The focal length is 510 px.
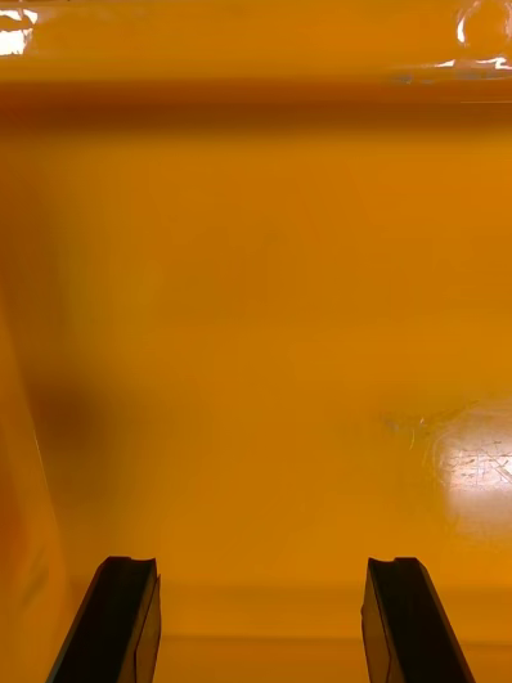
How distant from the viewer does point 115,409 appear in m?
0.22

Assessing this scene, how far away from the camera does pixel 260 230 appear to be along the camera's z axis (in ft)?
0.60

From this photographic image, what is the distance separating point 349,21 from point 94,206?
0.365 ft

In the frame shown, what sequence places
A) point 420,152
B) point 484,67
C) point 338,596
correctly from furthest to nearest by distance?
point 338,596
point 420,152
point 484,67

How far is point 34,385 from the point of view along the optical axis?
0.709 feet

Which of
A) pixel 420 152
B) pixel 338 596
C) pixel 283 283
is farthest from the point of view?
pixel 338 596

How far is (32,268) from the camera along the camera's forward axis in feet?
0.64

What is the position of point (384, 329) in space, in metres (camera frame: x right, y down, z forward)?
(0.050, -0.005, 0.199)

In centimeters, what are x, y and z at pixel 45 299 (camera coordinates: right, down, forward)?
(-8.2, -1.7, 19.9)

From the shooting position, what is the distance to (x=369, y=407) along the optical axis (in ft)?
0.70

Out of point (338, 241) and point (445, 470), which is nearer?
point (338, 241)

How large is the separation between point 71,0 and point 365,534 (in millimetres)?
234

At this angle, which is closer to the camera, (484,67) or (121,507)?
(484,67)

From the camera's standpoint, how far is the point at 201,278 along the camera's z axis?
0.632 ft

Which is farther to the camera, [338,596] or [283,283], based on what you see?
[338,596]

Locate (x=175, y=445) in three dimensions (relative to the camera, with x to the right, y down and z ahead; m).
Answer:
(-0.035, 0.046, 0.226)

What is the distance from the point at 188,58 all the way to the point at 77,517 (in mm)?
212

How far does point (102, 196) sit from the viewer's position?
0.18 metres

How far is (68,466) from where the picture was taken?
0.768 feet

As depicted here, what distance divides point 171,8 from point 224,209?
0.08 metres

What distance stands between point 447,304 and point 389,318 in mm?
22

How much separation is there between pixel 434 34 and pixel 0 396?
19.3 cm

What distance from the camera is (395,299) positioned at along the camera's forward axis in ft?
0.63
